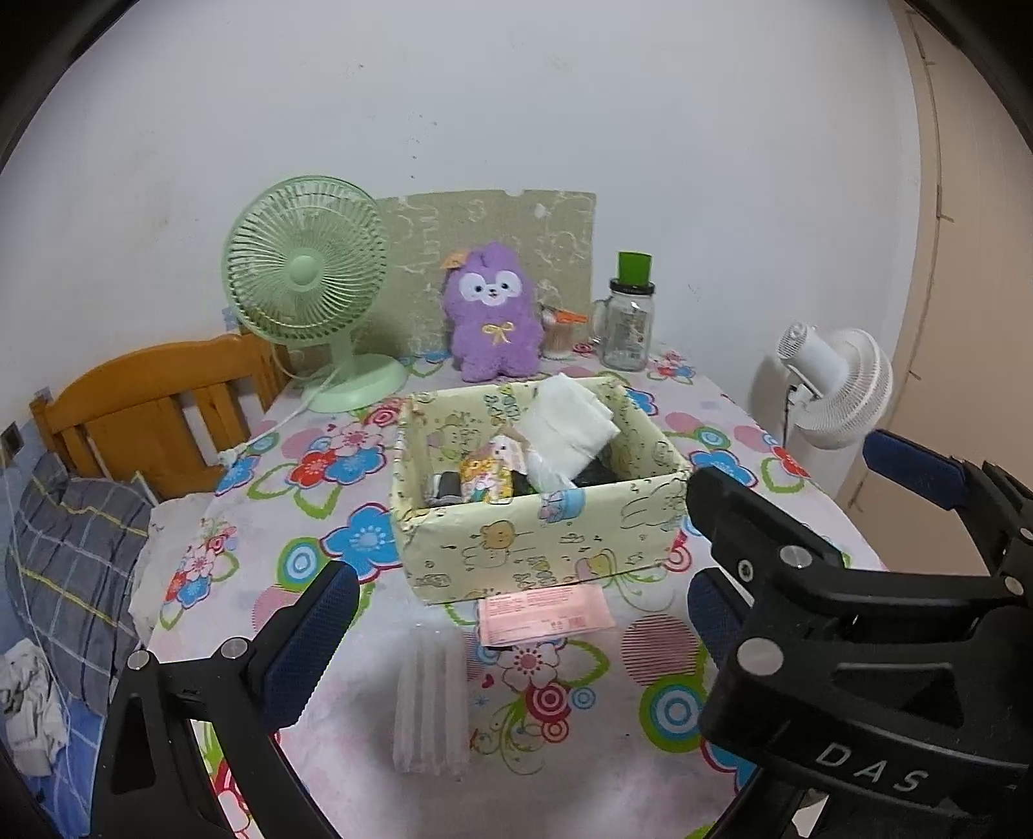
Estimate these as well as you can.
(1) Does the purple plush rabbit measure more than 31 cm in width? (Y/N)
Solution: N.
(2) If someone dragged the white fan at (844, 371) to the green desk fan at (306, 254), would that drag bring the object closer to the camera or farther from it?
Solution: closer
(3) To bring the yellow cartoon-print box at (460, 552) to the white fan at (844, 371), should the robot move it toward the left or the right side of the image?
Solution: right
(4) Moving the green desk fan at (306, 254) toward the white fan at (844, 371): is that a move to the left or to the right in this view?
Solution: right
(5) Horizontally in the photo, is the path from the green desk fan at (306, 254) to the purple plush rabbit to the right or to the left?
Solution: right
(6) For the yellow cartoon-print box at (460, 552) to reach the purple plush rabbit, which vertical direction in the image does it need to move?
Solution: up
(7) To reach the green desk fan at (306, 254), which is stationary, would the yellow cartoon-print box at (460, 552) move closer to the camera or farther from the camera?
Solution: farther
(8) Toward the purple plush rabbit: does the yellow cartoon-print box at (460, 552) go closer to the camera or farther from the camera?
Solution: farther
